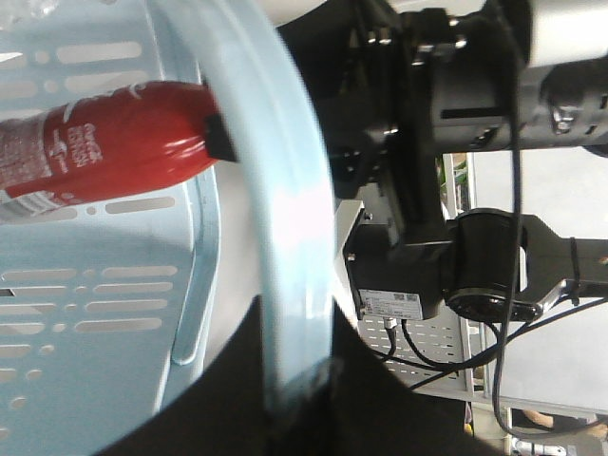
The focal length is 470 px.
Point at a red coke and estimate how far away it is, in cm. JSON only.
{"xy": [105, 153], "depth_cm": 17.5}
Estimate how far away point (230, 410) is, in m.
0.070
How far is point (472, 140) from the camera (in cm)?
21.3
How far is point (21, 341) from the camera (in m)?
0.237
